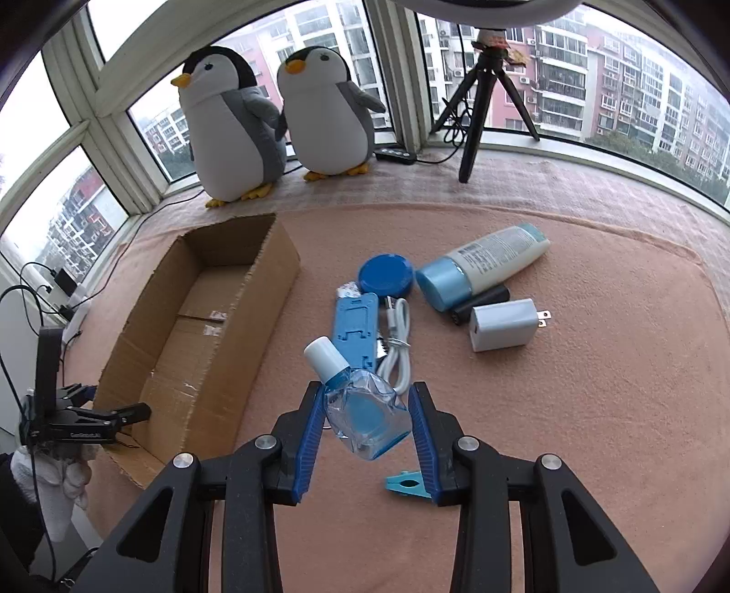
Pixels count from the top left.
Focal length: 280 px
**Camera-to-black tripod located at (479, 105) range in mm? Return JSON.**
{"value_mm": 253}

**What's the extra depth of the pink felt mat located at (570, 411) beyond the white cap located at (327, 360) in mm? Return JSON.**
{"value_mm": 41}

**How far back from the lens is the round blue lid located at (386, 276) in mm? Return JSON.**
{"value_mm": 245}

**Can you tell how far the blue plastic phone stand located at (354, 331) is from the camera in mm? Return JSON.**
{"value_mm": 220}

**What's the camera's distance to pixel (360, 226) in mm? Return JSON.**
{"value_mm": 308}

**Answer this for the image: pixel (476, 458) closer to the camera than the open brown cardboard box located at (274, 292)? Return JSON.**
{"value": true}

**Please give distance of the teal clothespin located at (404, 484) from the light blue cap located at (484, 265). (Unit: mm) Return JSON.**
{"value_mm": 174}

**Which of pixel (306, 281) and the teal clothespin located at (404, 484) is at the front, depth-wise? Return JSON.**
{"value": "teal clothespin located at (404, 484)"}

